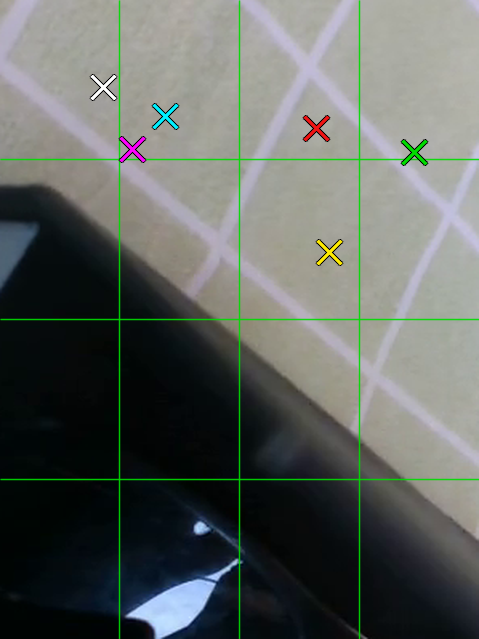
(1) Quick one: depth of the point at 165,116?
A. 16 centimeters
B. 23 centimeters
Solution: A
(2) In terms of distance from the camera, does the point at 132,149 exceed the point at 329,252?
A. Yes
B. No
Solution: B
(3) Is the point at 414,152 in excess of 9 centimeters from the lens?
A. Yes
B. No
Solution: A
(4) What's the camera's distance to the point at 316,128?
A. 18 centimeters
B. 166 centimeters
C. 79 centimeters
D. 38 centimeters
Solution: A
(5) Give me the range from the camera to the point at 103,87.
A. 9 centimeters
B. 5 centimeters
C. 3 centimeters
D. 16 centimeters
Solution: D
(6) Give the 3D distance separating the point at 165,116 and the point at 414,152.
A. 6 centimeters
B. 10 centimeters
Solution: A
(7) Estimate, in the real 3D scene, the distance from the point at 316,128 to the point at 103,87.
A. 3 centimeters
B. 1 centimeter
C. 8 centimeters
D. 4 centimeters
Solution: D
